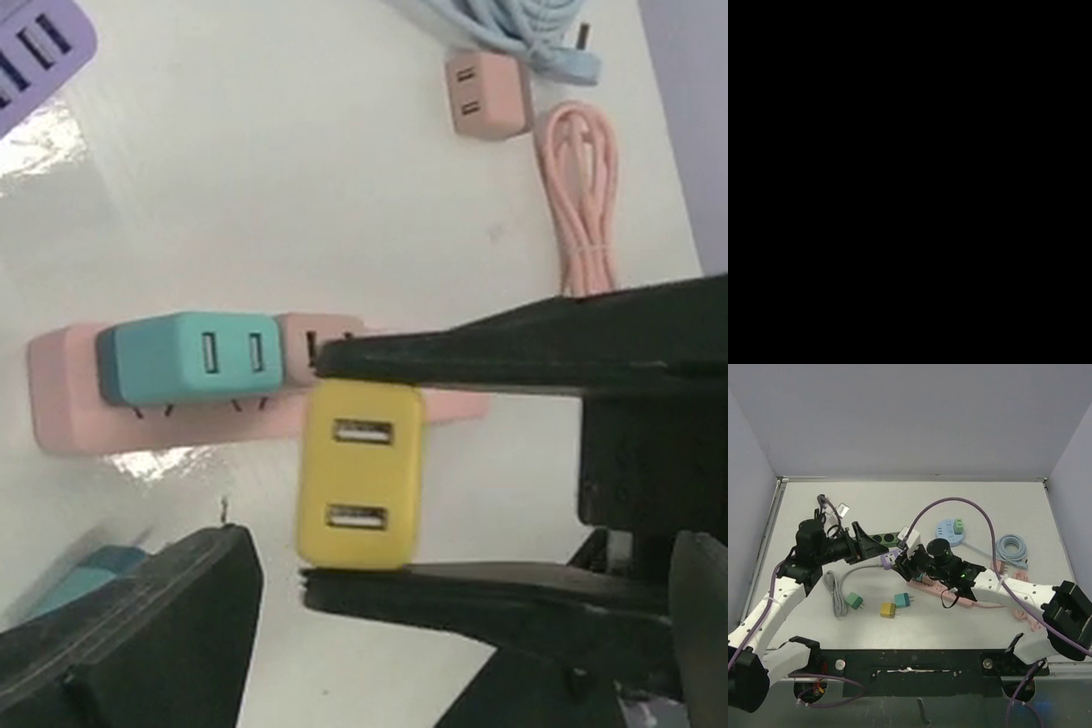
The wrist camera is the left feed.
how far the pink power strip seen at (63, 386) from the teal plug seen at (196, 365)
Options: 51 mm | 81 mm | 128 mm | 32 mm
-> 51 mm
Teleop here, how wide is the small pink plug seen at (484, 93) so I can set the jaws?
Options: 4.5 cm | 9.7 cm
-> 4.5 cm
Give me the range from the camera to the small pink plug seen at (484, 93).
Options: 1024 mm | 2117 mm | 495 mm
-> 495 mm
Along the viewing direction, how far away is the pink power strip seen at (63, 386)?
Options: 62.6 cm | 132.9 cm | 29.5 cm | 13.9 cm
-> 29.5 cm
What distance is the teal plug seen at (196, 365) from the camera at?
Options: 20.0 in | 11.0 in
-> 11.0 in
